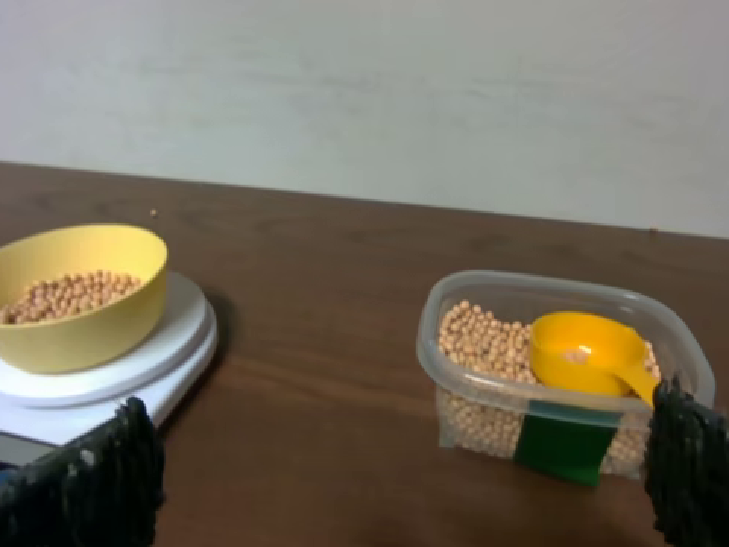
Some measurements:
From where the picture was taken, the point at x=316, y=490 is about 11 inches away.
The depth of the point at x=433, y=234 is 22 inches.
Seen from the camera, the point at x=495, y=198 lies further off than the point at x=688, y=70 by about 5 inches.
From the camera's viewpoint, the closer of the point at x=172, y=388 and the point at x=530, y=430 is the point at x=530, y=430.
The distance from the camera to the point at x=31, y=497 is 3 inches.
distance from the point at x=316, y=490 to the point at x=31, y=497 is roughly 9 inches
